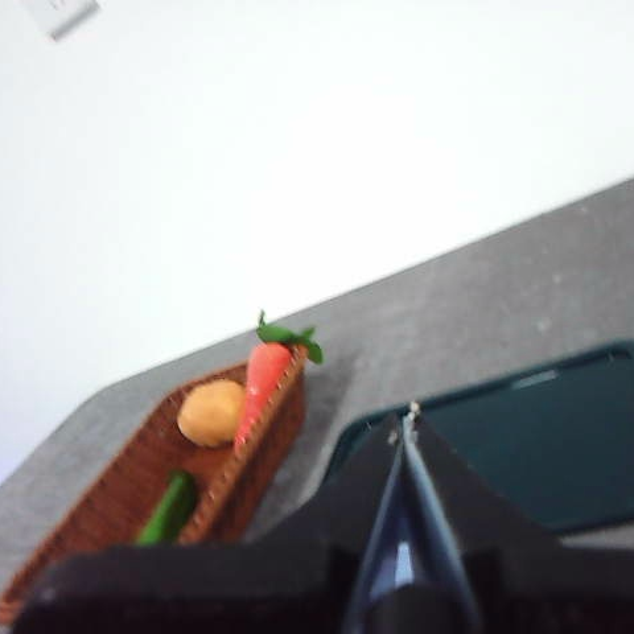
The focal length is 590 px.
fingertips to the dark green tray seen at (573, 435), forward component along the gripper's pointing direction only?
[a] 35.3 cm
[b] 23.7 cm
b
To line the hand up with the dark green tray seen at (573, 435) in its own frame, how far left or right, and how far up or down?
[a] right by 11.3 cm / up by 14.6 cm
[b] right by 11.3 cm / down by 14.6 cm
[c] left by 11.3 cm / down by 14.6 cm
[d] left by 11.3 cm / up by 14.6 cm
b
